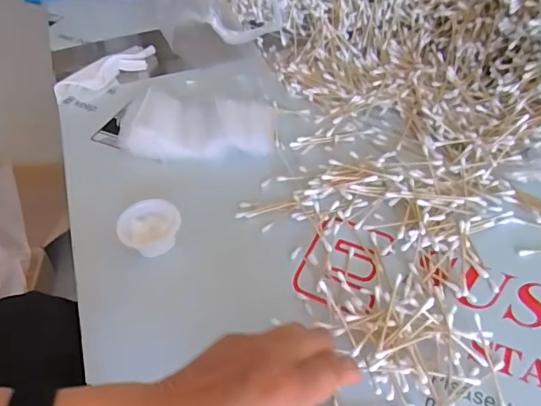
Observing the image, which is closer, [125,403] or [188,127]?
[125,403]

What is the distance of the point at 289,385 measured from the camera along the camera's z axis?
0.900 feet

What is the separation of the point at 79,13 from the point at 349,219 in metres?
0.581

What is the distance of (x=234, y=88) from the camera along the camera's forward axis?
0.589 metres

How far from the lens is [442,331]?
368 mm

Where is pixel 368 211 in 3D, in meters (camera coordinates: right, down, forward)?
(0.092, 0.008, 0.465)

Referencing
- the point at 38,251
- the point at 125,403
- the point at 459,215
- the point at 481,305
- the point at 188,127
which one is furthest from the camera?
the point at 38,251

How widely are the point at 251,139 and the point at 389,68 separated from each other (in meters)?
0.197

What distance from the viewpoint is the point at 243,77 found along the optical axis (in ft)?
2.005

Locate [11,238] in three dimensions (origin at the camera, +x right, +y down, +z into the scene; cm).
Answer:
(-48.4, 6.7, 92.0)

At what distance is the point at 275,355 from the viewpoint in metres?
0.288

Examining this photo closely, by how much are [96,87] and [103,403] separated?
434 mm

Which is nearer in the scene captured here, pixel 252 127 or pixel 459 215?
pixel 459 215

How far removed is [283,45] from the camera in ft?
2.157

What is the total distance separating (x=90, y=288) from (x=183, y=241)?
9.3 centimetres

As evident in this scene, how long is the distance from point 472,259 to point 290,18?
0.381 metres

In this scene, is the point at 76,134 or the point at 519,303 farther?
the point at 76,134

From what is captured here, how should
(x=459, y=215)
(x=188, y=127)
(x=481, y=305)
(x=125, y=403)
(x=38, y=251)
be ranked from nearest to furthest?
(x=125, y=403) < (x=481, y=305) < (x=459, y=215) < (x=188, y=127) < (x=38, y=251)

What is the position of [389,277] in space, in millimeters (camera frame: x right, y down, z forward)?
(101, 63, 417)

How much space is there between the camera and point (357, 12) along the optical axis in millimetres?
635

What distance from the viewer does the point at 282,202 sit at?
1.548 ft

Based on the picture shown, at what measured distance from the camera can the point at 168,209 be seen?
1.467 ft

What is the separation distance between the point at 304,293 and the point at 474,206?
0.180 meters
